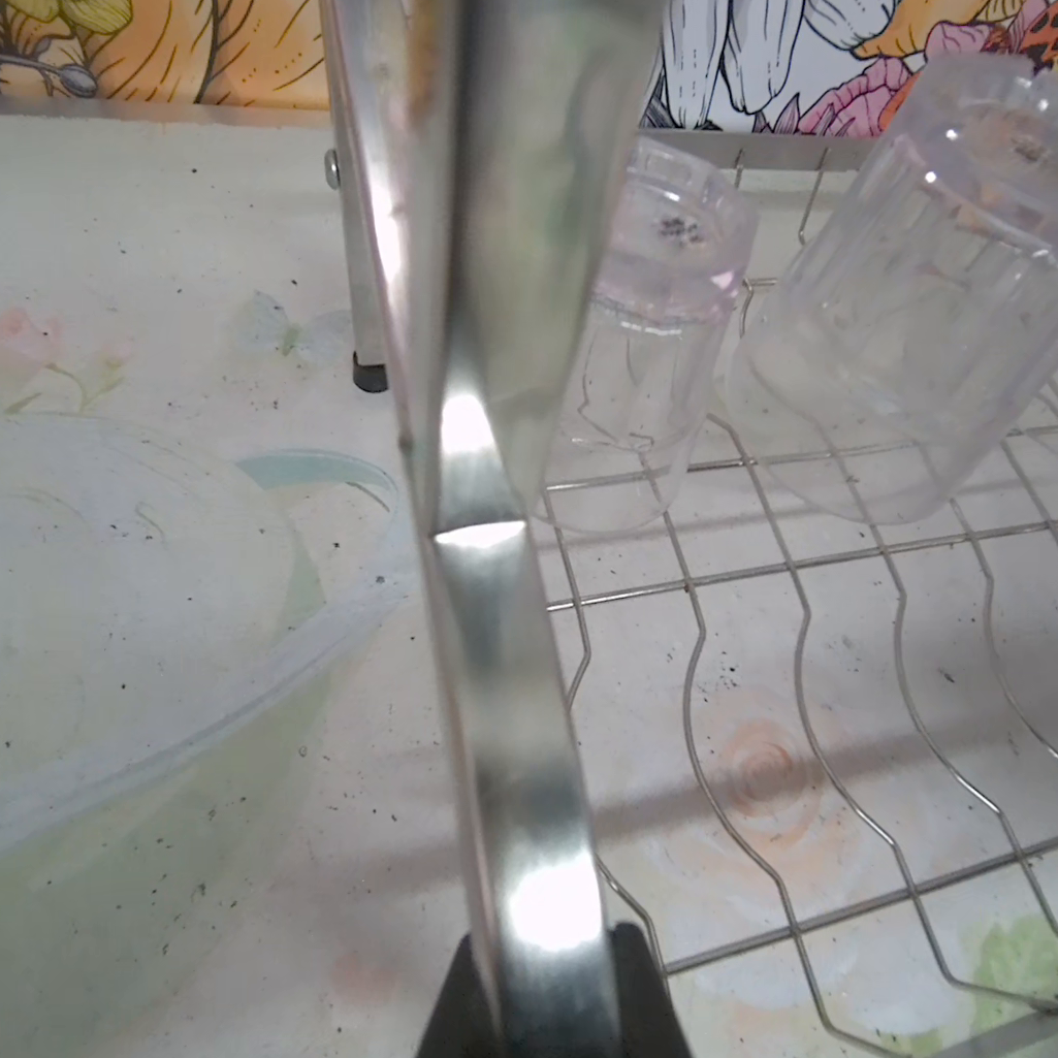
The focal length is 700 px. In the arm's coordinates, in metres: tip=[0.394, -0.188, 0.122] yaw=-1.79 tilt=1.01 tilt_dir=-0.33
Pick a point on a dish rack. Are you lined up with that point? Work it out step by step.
Dish rack: at (1048, 709)
Going straight down, the gripper lands at: (546, 978)
Offset right in the picture ~ 0.208 m
Offset up in the picture ~ 0.087 m
Picture right, in the arm's axes = (cos(yaw), sin(yaw)) = (cos(-1.79), sin(-1.79)) = (-0.217, -0.976)
Picture up, in the arm's axes = (-sin(yaw), cos(yaw)) = (0.976, -0.217)
Move = offset right * picture right + offset up * picture up = 0.208 * (-0.217, -0.976) + 0.087 * (0.976, -0.217) = (0.040, -0.222) m
New position = tip + move = (0.394, -0.188) + (0.040, -0.222) = (0.434, -0.410) m
Length of the move = sqrt(0.040**2 + (-0.222)**2) = 0.226 m
Lined up (within 0.02 m)? 0.226 >= 0.02, so no
